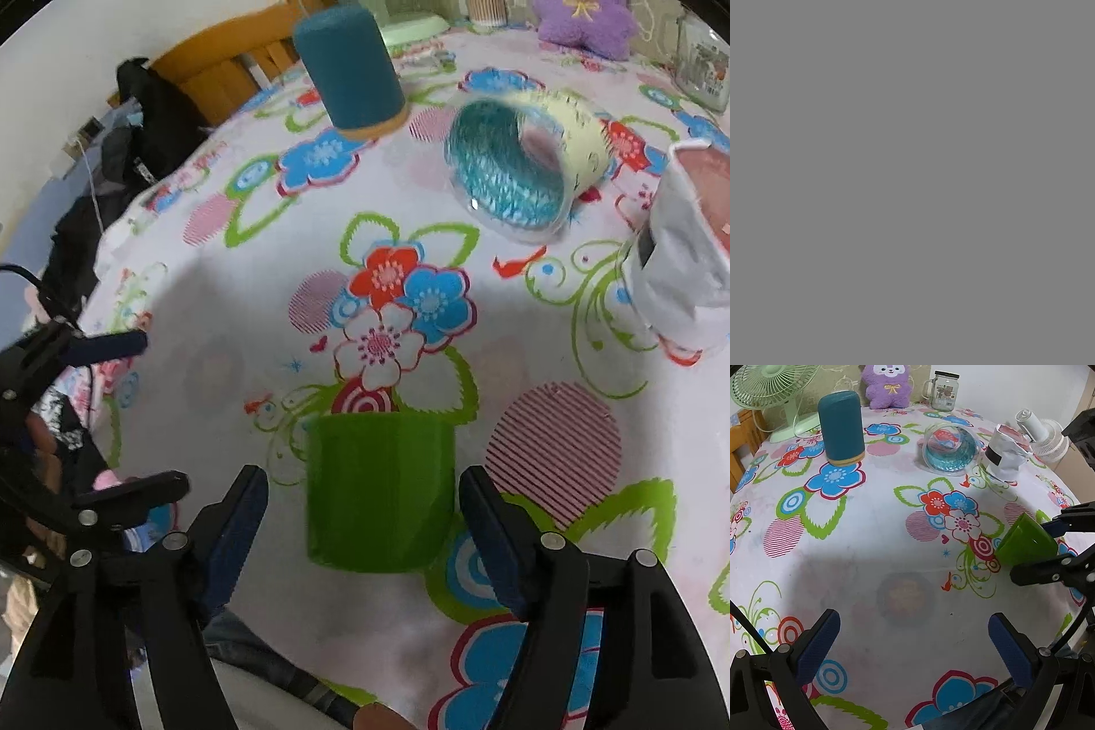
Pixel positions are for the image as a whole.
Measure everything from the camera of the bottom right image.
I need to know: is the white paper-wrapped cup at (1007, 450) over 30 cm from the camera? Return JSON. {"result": false}
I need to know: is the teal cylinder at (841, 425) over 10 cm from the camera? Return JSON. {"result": true}
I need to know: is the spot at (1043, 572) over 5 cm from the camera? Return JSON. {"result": true}
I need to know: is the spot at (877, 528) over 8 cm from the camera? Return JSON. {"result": true}
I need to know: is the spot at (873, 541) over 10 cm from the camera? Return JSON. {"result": true}
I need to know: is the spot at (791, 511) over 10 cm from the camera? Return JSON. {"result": true}
